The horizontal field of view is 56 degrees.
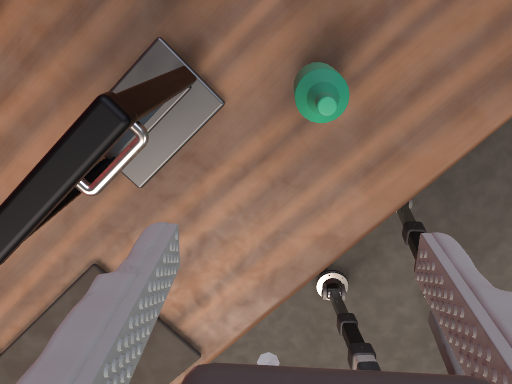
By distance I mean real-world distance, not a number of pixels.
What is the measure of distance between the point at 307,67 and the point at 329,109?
0.10 m

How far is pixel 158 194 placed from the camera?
554 mm

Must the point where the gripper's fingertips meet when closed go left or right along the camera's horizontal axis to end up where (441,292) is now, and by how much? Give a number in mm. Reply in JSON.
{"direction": "right", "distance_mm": 38}

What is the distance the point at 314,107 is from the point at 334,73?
0.04 metres

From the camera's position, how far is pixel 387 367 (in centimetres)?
154.1

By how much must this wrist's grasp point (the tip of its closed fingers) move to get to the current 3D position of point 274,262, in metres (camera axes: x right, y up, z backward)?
(0.008, -0.064, -0.407)

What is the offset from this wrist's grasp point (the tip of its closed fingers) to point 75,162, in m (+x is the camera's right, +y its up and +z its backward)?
(-0.118, 0.037, -0.113)

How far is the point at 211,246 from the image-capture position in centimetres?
57.2

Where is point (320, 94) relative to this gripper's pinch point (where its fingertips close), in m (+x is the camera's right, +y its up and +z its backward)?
(0.037, 0.098, -0.221)

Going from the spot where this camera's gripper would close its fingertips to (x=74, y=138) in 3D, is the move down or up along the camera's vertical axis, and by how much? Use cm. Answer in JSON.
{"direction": "up", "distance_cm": 5.0}

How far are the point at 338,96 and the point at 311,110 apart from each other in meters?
0.03

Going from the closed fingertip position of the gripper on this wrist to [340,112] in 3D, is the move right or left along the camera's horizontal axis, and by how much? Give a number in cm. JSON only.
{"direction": "right", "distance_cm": 6.0}

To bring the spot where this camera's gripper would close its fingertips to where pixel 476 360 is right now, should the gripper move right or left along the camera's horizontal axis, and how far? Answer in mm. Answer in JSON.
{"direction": "right", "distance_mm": 37}

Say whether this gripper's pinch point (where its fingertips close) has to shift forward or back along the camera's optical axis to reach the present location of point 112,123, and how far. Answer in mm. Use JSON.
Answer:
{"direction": "forward", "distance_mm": 104}

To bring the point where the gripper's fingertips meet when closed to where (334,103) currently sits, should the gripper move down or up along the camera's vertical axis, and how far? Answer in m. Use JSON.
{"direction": "up", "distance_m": 0.088}

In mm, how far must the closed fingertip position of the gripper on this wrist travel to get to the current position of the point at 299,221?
390

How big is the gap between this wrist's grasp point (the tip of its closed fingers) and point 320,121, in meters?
0.28

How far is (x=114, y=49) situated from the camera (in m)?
0.50

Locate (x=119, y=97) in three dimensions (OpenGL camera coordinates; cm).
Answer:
(-7.9, 5.5, -28.1)

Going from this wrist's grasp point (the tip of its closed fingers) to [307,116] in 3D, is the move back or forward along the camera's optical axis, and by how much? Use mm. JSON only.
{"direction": "forward", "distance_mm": 261}
